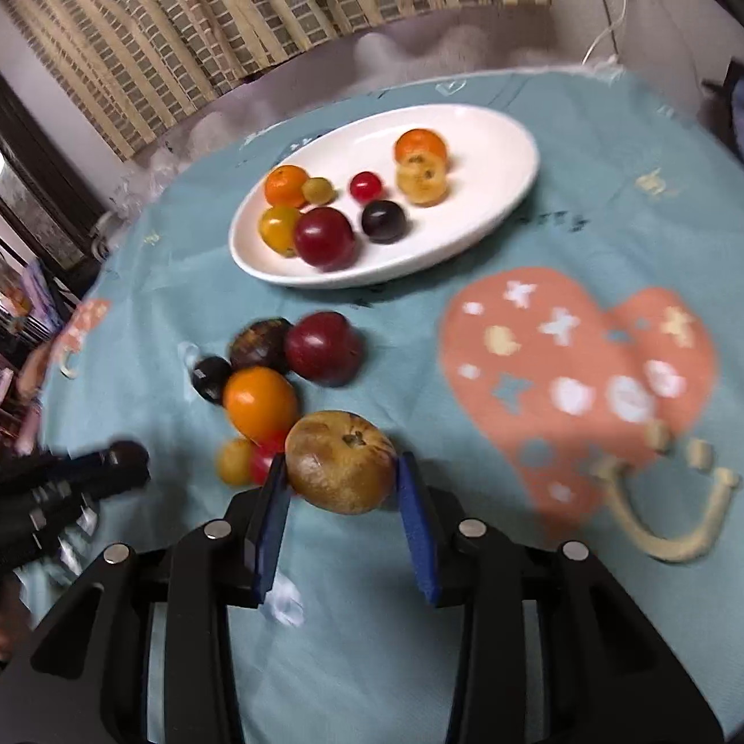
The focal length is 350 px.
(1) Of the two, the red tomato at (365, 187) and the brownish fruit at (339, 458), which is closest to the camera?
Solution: The brownish fruit.
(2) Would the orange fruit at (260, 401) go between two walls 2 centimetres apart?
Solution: No.
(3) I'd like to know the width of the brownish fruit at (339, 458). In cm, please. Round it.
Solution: Approximately 4 centimetres.
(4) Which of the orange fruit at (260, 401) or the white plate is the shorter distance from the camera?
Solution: The orange fruit.
